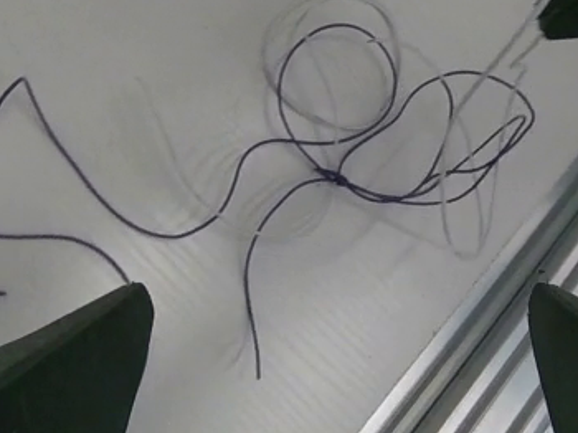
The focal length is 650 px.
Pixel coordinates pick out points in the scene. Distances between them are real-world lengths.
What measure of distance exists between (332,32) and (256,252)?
5.63 inches

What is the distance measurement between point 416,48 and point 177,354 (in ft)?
0.78

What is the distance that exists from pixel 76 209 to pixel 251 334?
11.2 cm

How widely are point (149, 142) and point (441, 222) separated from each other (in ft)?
0.60

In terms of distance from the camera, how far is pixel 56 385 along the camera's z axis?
0.342ft

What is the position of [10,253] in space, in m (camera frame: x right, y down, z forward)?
(-0.136, 0.018, 0.317)

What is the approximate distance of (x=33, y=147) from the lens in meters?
0.33

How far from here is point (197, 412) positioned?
33.6 centimetres

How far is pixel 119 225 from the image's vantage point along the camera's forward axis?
1.101 feet

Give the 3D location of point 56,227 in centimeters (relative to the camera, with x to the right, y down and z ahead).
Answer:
(-11.7, 0.6, 32.6)

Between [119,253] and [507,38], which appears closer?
[119,253]

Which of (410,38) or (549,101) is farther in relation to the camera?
(549,101)

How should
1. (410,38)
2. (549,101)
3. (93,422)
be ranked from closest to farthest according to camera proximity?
(93,422) → (410,38) → (549,101)

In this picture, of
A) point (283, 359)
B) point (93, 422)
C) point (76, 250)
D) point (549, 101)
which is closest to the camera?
point (93, 422)

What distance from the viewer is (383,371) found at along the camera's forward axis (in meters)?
0.37

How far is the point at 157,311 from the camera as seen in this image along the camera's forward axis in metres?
0.34

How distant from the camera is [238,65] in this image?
1.209 ft

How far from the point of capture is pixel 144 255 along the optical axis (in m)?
0.34

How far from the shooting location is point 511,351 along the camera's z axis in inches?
15.92

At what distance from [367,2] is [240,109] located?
0.369 feet

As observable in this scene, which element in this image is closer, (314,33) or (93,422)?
(93,422)

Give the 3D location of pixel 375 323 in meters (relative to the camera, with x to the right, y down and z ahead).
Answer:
(0.049, 0.063, 0.374)

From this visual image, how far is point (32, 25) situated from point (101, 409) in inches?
10.61
